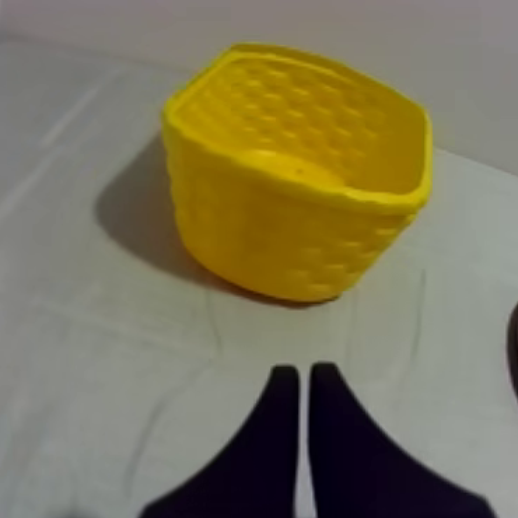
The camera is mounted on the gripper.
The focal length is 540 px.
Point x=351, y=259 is 0.06 meters above the work surface.
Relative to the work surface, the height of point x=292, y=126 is 0.04 meters.
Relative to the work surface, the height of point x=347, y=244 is 0.08 meters.
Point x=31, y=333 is 0.00 meters above the work surface.
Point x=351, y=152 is 0.04 meters above the work surface.
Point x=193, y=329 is 0.00 meters above the work surface.
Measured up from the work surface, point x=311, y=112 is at 0.06 meters.
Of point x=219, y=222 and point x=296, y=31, point x=219, y=222 is lower.
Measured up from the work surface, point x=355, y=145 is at 0.05 meters.
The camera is 0.28 meters above the work surface.
